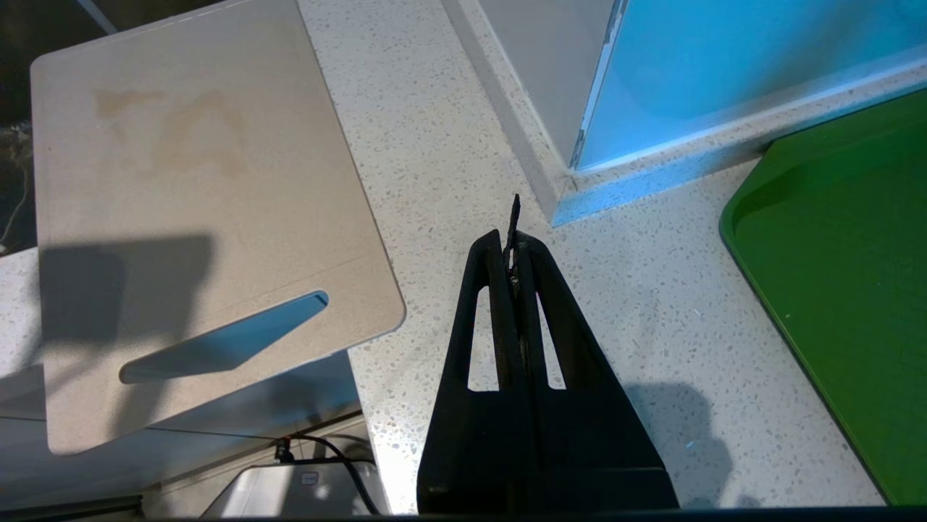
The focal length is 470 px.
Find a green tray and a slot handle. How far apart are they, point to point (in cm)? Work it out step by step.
Green tray: at (847, 291), depth ≈ 33.1 cm
Slot handle: at (224, 341), depth ≈ 33.3 cm
Difference in the image plane ≈ 44.7 cm
Depth difference = 33.3 - 33.1 = 0.2 cm
Total distance = √(difference in the image plane² + depth difference²) = √(44.7² + 0.2²) = 44.7 cm
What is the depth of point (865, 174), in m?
0.369
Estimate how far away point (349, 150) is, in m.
0.393
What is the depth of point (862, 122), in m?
0.361
